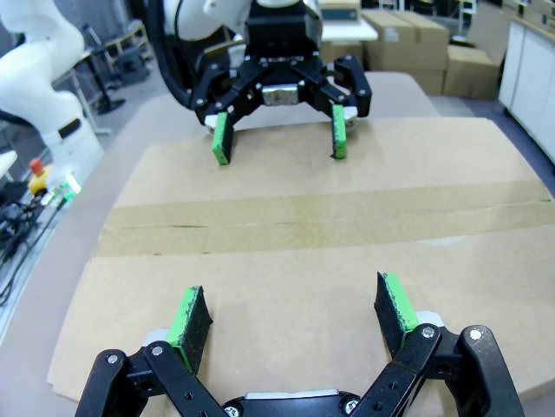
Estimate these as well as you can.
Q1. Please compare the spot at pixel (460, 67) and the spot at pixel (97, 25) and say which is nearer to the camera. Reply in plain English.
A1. Should be the spot at pixel (460, 67).

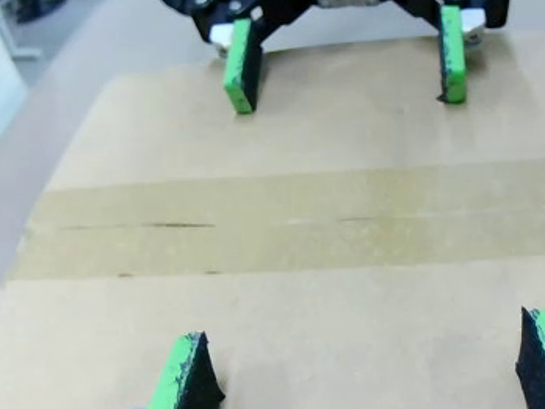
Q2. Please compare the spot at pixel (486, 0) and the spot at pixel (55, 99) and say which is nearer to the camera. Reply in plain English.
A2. Should be the spot at pixel (486, 0).

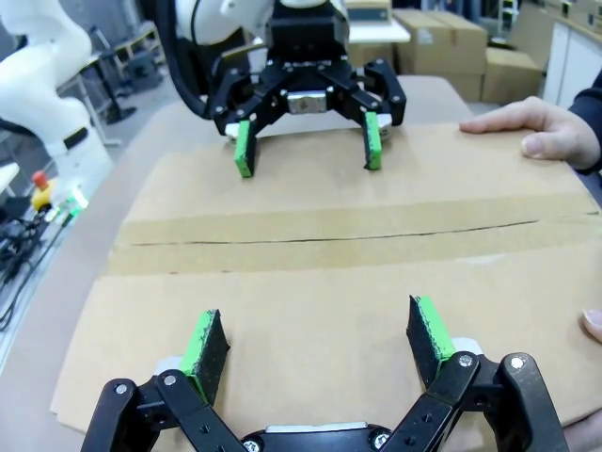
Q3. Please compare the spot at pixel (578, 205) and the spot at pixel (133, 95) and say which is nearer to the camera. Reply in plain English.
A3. Should be the spot at pixel (578, 205).

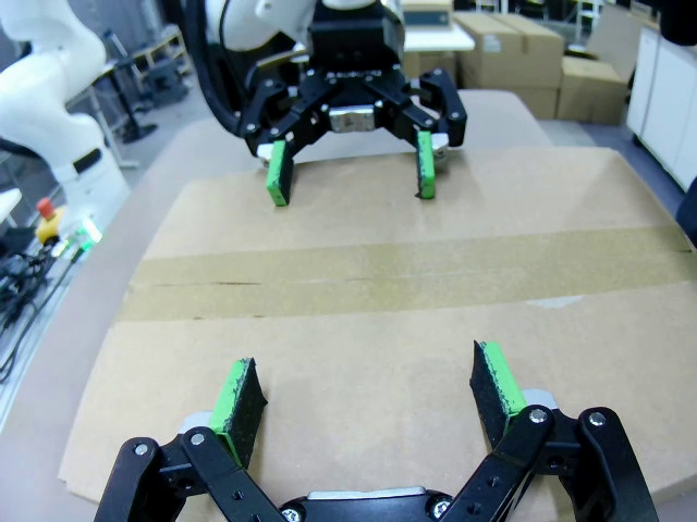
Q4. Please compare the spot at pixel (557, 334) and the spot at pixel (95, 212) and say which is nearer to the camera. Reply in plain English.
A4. Should be the spot at pixel (557, 334).

